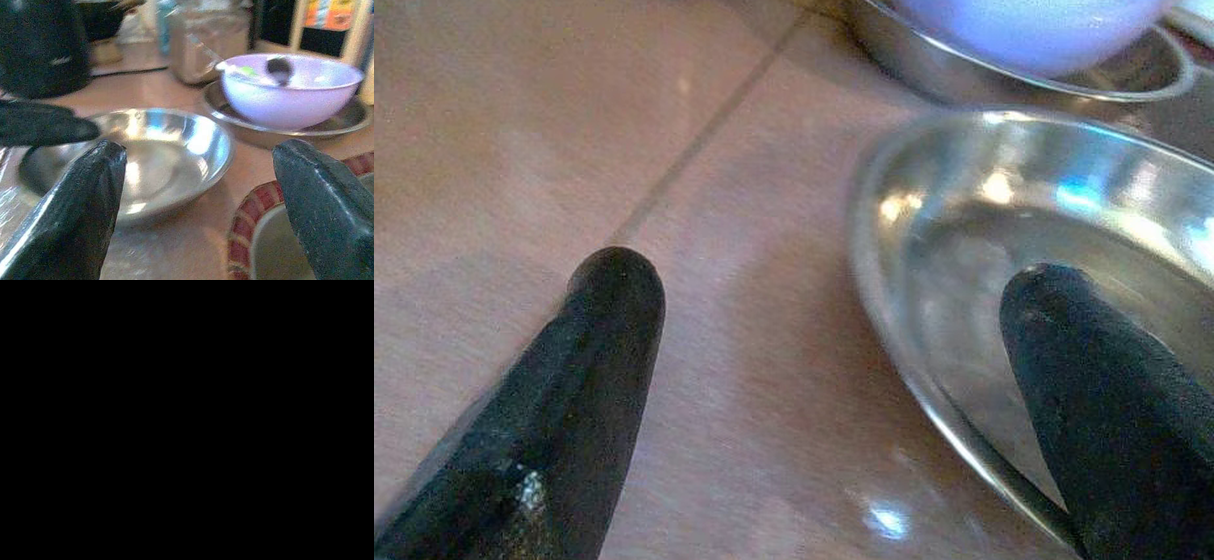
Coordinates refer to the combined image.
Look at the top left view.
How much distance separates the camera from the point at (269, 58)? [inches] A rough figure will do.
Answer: 13
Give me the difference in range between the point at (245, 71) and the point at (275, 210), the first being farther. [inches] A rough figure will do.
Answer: 5
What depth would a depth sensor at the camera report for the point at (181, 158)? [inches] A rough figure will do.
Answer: 9
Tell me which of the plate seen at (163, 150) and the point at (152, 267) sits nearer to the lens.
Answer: point at (152, 267)
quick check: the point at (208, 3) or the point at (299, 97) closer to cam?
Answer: point at (299, 97)
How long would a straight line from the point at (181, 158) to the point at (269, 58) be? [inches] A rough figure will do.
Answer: 8
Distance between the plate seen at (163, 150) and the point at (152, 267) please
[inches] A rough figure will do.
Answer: 4
